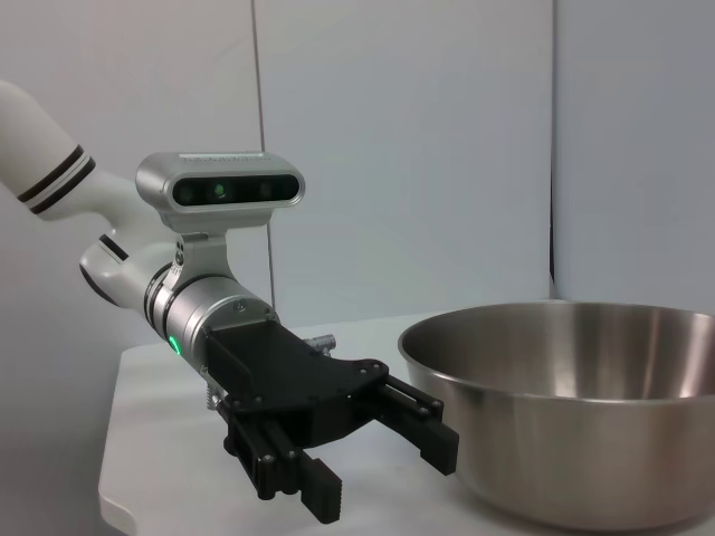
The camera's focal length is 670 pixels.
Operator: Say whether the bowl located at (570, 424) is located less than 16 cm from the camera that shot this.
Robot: nope
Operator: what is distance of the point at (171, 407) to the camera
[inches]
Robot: 24.0 in
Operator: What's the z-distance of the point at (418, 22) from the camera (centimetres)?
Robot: 86.1 cm
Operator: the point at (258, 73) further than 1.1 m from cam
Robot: nope
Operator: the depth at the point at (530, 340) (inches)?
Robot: 22.0 in
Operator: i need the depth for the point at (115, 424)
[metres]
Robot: 0.577 m
